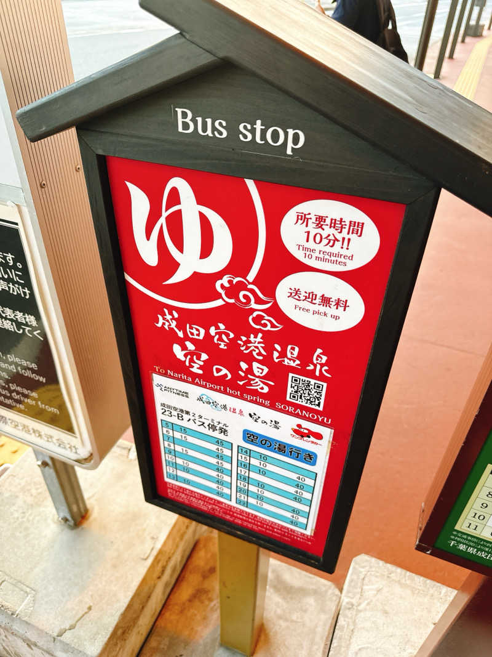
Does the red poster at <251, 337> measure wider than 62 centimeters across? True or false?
false
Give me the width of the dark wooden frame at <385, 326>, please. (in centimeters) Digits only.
50.7
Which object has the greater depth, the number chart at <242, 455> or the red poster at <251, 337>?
number chart
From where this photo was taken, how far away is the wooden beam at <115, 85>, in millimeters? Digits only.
985
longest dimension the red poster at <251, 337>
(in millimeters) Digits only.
593
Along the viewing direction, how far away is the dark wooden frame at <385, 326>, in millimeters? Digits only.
1059
